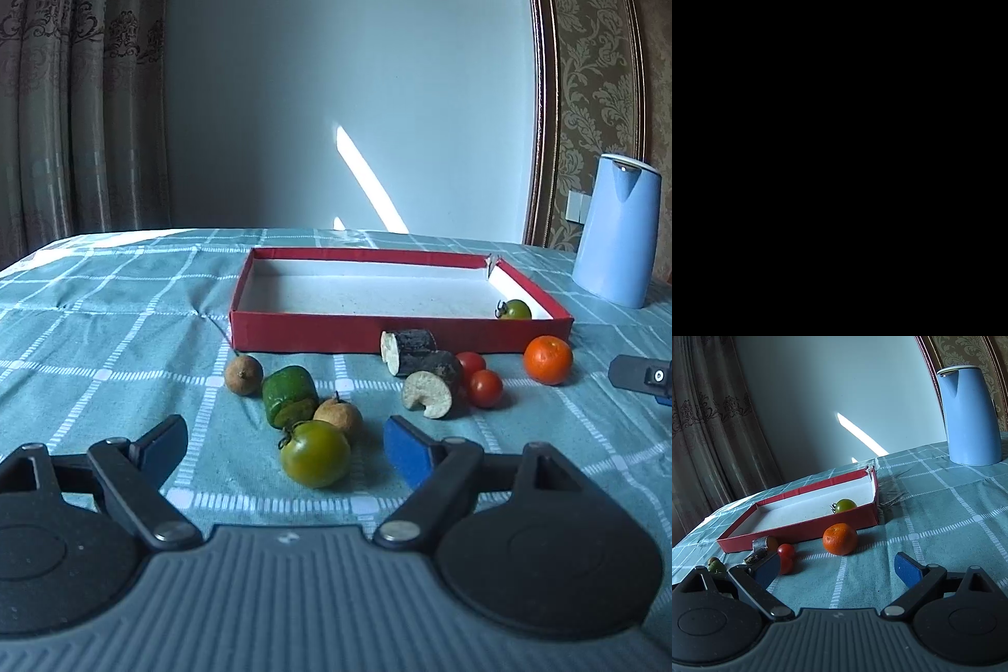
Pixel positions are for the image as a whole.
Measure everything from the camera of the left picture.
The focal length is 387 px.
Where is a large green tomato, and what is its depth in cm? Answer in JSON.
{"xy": [315, 453], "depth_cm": 17.3}
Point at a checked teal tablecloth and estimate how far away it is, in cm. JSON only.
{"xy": [42, 331], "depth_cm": 32.0}
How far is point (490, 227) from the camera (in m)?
1.049
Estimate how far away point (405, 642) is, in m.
0.035
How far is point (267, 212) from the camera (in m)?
1.258
